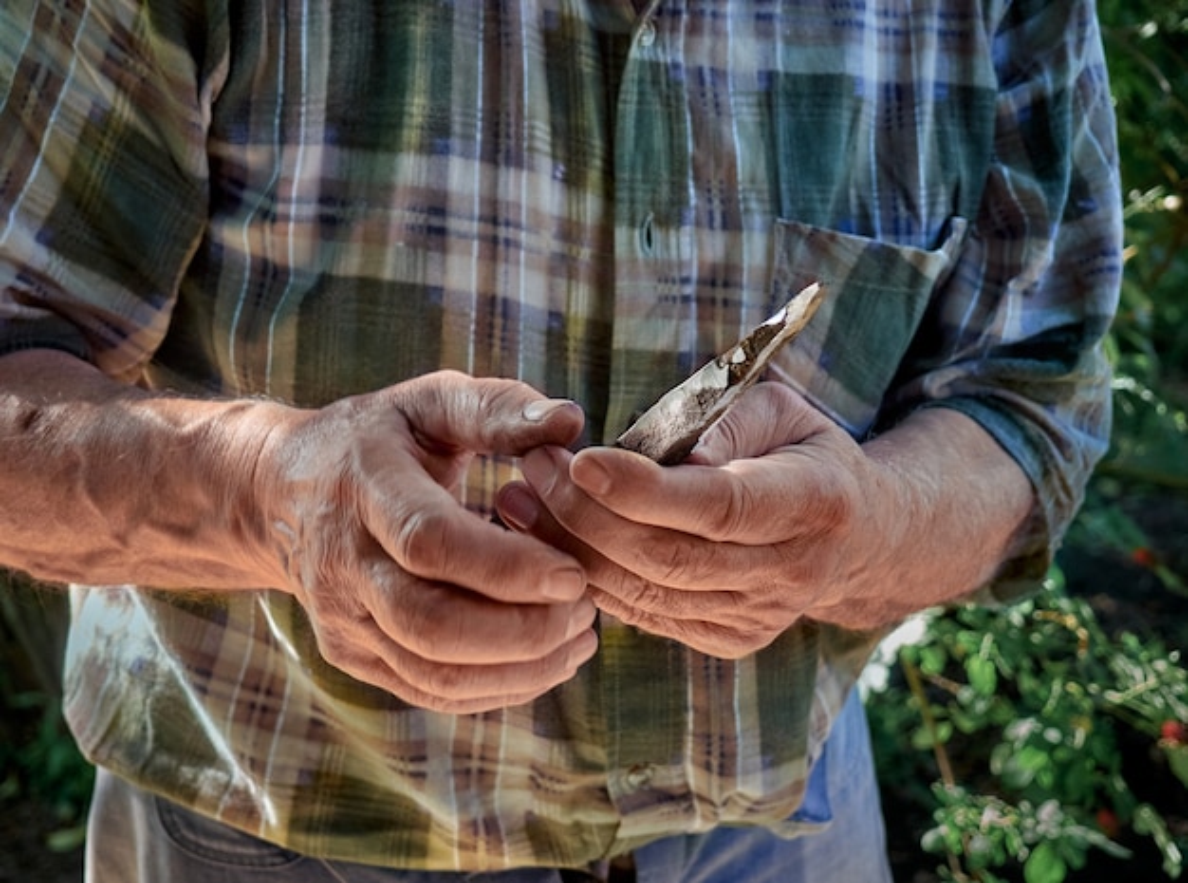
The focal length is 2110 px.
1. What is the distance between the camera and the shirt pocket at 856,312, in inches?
Around 33 inches.
